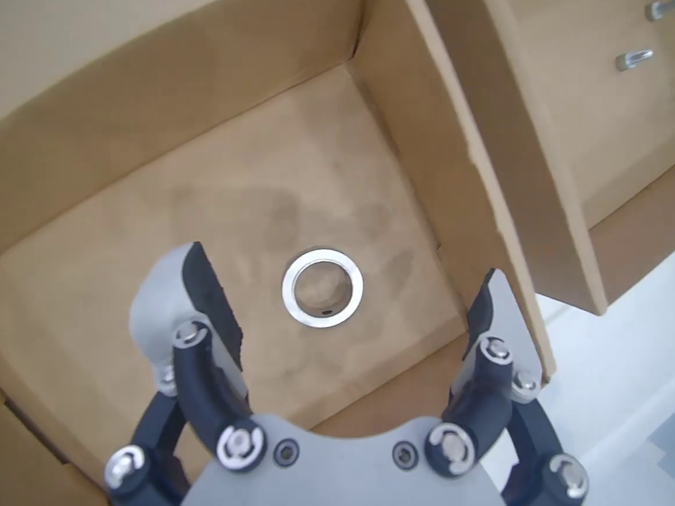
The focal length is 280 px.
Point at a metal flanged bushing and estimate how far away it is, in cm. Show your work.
Pixel: (332, 315)
Edge pixels: (281, 288), (363, 288)
Apparent size = 363 − 281 = 82 px
Physical size ≈ 4.9 cm
Depth = focal length × physical size ÷ apparent size = 280 × 4.9 ÷ 82 = 16.7 cm
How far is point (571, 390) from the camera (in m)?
0.25
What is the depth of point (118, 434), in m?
0.17
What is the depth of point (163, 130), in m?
0.13
